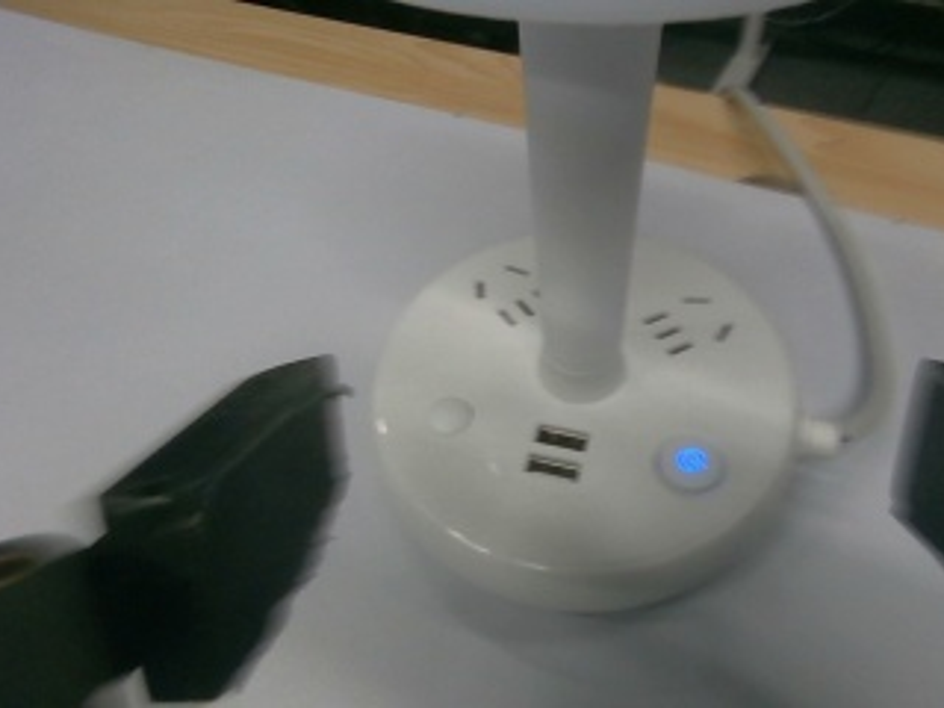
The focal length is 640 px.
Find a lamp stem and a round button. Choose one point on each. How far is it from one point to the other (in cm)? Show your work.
Lamp stem: at (591, 66), depth ≈ 10.3 cm
Round button: at (691, 464), depth ≈ 15.7 cm
Gap across the image ≈ 7.9 cm
Depth gap = 15.7 - 10.3 = 5.4 cm
Total distance = sqrt(gap across the image^2 + depth gap^2) = sqrt(7.9^2 + 5.4^2) = 9.6 cm
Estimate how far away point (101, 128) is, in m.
0.309
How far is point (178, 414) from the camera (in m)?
0.206
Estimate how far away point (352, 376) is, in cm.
21.4
